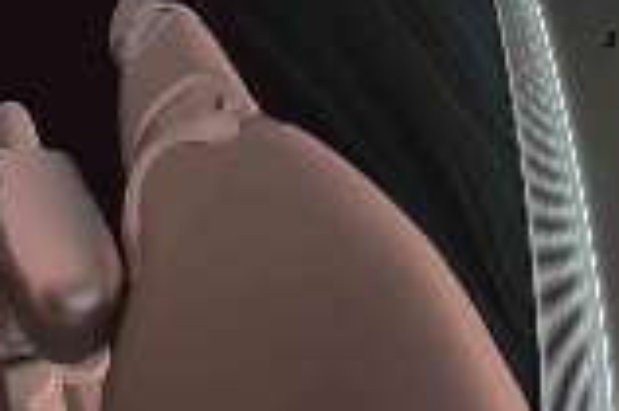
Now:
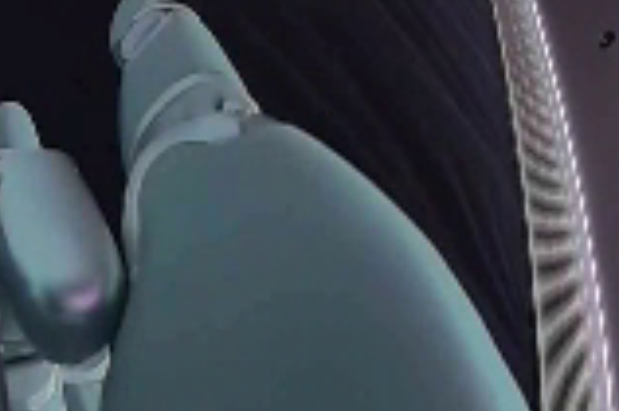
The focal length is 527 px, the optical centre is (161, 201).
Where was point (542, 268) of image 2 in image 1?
[542, 257]
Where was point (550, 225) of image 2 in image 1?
[550, 214]
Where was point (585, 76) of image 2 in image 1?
[588, 76]
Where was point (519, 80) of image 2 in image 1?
[520, 72]
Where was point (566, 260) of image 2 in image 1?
[566, 251]
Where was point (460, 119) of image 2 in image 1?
[462, 117]
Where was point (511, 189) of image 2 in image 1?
[512, 182]
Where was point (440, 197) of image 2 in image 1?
[442, 195]
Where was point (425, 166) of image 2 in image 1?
[426, 164]
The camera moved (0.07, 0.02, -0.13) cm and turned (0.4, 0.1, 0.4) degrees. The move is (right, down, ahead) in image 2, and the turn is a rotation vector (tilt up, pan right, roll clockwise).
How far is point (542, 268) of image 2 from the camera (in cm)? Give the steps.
Match in image 1: (542, 257)
Lens distortion: too large to triangulate
Depth ≈ 143.2 cm
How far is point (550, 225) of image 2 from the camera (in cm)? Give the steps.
Match in image 1: (550, 214)
Lens distortion: too large to triangulate
Depth ≈ 149.3 cm
